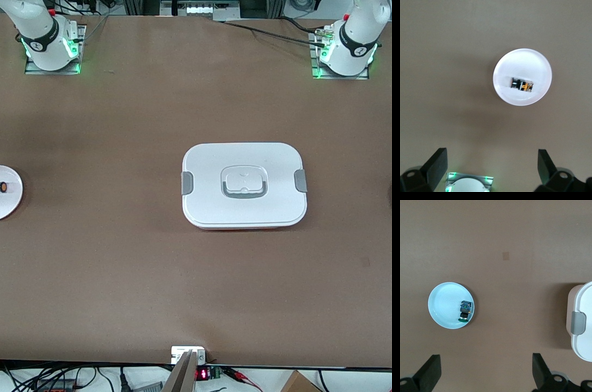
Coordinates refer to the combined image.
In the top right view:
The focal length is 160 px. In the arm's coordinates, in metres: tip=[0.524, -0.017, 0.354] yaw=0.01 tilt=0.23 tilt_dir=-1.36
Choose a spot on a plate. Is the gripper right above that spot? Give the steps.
Plate: pixel (507, 68)
Going straight down, the gripper lands at: (494, 79)
Offset right in the image ≈ 0.043 m
Offset up in the image ≈ 0.031 m
Image right, in the arm's axes = (cos(yaw), sin(yaw)) = (cos(0.01), sin(0.01)) = (1.000, 0.010)
Image up, in the arm's axes = (-sin(yaw), cos(yaw)) = (-0.010, 1.000)
Move = offset right · image right + offset up · image up = 0.043 · (1.000, 0.010) + 0.031 · (-0.010, 1.000) = (0.043, 0.031) m
Goal = tip + move = (0.524, -0.017) + (0.043, 0.031) = (0.567, 0.014) m
Distance to move = √(0.043² + 0.031²) = 0.053 m
Lined up (within 0.02 m)? 0.053 ≥ 0.02, so no
